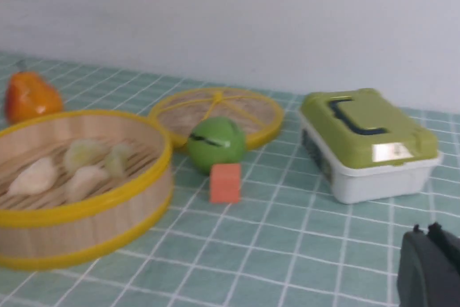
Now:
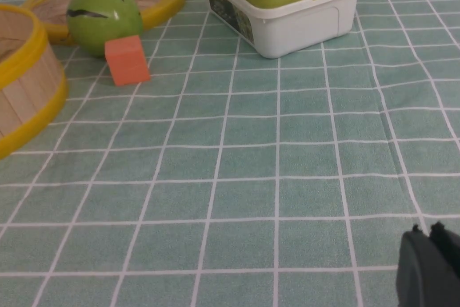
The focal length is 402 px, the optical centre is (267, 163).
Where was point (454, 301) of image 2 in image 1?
on the gripper
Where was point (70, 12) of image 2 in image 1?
[192, 136]
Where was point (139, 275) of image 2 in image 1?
out of view
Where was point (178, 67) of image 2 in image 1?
[263, 195]
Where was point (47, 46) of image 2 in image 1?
[170, 162]
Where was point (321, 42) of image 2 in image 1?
[391, 197]
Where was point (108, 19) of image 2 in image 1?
[220, 147]
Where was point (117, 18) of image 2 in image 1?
[227, 146]
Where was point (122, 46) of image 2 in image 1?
[225, 171]
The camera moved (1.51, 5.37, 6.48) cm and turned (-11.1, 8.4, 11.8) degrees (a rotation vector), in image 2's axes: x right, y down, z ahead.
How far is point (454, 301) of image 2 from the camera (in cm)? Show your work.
Same point in image 1: it moves with the camera, so can't triangulate
Depth ≈ 8.1 cm
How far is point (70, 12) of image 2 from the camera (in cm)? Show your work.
Same point in image 1: (192, 136)
Lens distortion: small
With the camera's turn undone = (192, 136) rotated by (11.1, -8.4, -11.8) degrees = (113, 77)
Shift in y = 77 - 12 = 65 px
Pixels from centre = 77 - 163 = -86 px
Depth = (focal length × move down - pixels from centre × move ahead) / shift = (402 × 5.37 - (-86) × 6.48) / 65 = (2158.74 - (-557.28)) / 65 = 2716.02 / 65 = 41.8 cm
